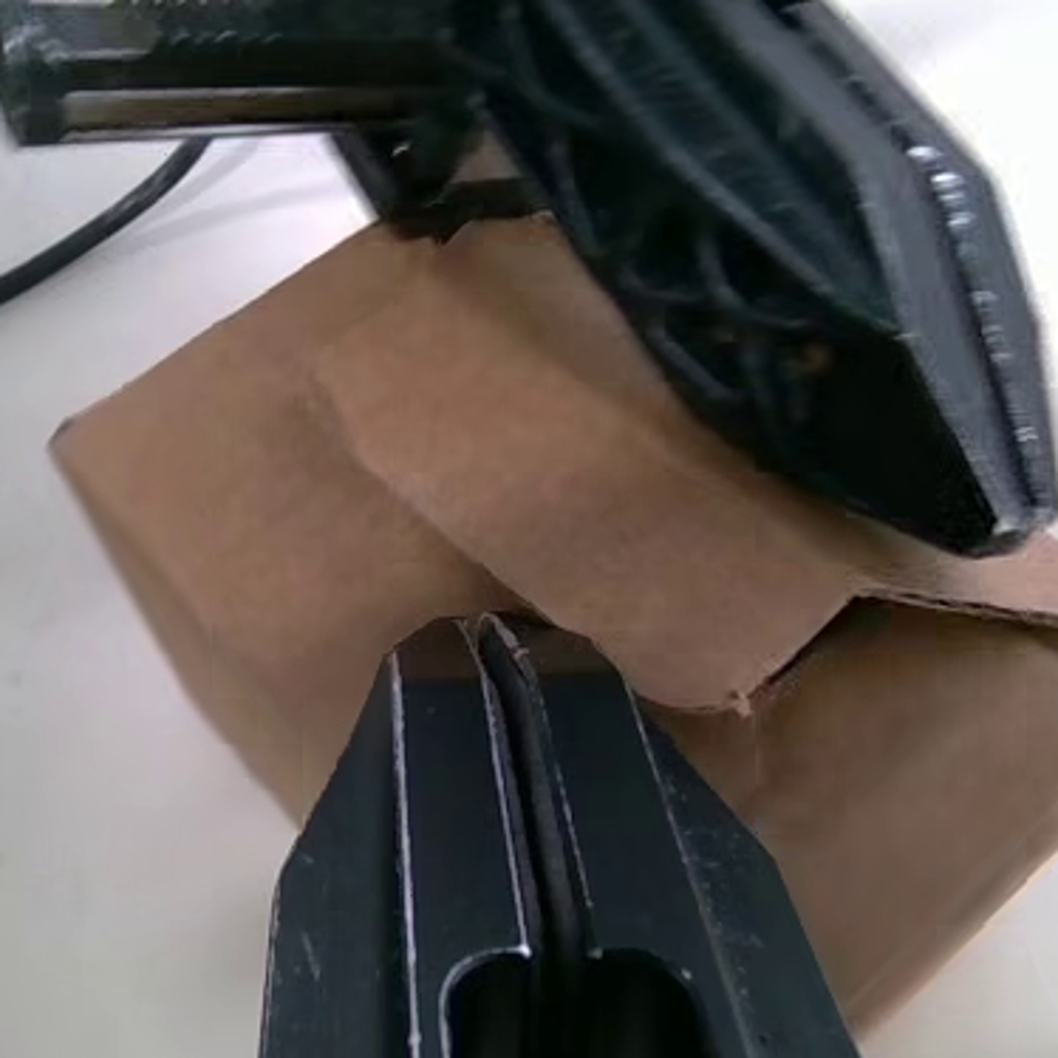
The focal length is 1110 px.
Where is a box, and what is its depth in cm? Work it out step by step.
Location: (428, 431)
Opposite edges: (164, 362), (1018, 890)
Size in the image = sqrt((1018 - 164)^2 + (890 - 362)^2) = 1004 px
Physical size ≈ 10.3 cm
Depth = focal length * physical size / size in the image = 1110 * 10.3 / 1004 = 11.4 cm
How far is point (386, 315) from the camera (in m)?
0.129
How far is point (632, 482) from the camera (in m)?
0.109
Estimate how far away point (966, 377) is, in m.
0.088
